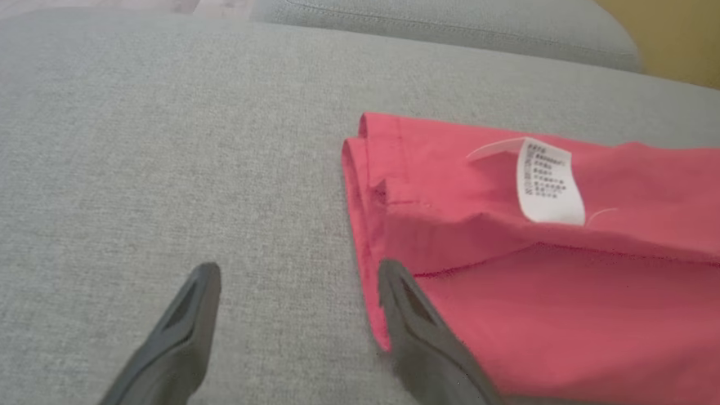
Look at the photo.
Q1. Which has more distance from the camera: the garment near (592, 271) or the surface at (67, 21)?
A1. The more distant is the surface at (67, 21).

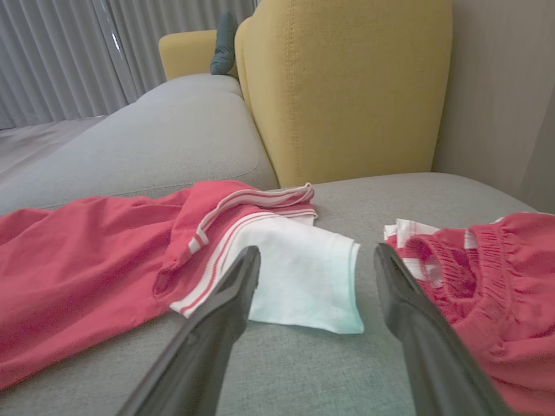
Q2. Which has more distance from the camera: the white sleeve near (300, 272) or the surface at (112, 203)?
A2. The more distant is the surface at (112, 203).

